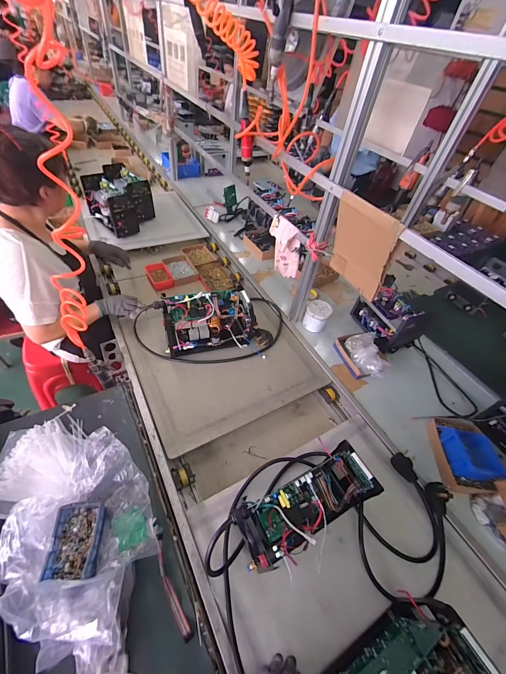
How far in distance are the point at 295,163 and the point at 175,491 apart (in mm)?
1013

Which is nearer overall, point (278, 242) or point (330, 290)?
point (278, 242)

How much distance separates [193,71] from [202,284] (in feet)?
3.136

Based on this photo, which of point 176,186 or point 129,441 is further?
point 176,186

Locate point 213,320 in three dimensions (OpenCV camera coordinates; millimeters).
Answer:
(-137, -58, 992)

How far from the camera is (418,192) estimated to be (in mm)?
1069

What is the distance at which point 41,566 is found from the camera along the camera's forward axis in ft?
1.927

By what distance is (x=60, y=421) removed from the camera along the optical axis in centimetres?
79.6

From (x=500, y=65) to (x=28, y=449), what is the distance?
1671mm

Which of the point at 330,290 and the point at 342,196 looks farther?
the point at 330,290

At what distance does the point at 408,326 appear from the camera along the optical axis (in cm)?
102.0

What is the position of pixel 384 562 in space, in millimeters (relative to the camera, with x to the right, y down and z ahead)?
(313, 537, 676)

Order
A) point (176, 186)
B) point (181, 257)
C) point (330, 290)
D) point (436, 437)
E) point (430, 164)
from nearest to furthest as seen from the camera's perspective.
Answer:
point (436, 437) < point (430, 164) < point (330, 290) < point (181, 257) < point (176, 186)

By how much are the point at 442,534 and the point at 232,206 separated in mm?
1809

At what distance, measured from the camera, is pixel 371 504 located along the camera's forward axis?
2.495ft

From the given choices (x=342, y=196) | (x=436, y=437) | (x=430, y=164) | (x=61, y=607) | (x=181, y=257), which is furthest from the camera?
(x=181, y=257)

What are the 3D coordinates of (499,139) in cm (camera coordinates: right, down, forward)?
(79.6, -63.7, 91.6)

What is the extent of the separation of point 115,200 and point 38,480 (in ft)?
3.834

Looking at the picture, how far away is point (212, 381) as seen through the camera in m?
0.982

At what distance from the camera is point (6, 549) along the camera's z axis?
0.574 metres

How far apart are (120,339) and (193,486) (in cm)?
56.5

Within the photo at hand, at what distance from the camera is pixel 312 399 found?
1.021 metres

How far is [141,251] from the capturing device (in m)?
1.541
